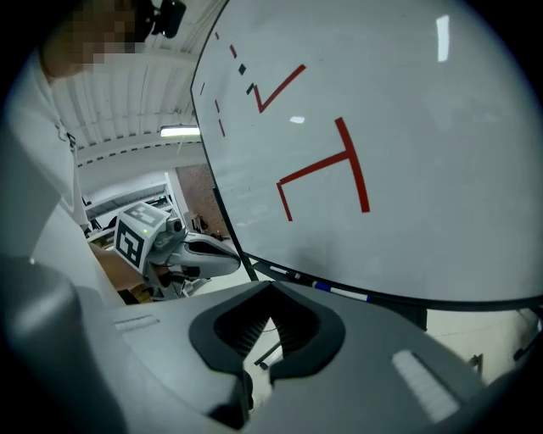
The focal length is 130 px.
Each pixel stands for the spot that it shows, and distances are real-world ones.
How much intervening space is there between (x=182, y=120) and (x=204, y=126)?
208.5cm

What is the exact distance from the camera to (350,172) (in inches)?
5.59

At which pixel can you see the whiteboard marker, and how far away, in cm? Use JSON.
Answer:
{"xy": [344, 292], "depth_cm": 19.3}

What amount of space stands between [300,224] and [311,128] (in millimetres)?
163

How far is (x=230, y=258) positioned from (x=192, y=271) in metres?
0.060

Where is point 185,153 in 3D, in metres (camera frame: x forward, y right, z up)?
(2.495, -2.047, 1.462)

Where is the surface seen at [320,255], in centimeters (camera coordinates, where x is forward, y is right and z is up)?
(22.9, 9.0, -7.5)

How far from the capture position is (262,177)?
10.85 inches

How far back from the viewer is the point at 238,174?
34.5 cm

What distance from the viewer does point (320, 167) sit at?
171 millimetres

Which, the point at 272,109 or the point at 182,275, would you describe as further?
the point at 272,109

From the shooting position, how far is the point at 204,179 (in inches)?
142.63

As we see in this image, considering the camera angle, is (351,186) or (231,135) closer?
(351,186)

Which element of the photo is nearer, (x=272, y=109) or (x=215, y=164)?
(x=272, y=109)

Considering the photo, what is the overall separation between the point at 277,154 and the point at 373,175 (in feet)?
0.521

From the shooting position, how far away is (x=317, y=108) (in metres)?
0.136

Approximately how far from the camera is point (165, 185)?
1.771 m

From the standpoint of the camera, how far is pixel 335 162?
15.2cm
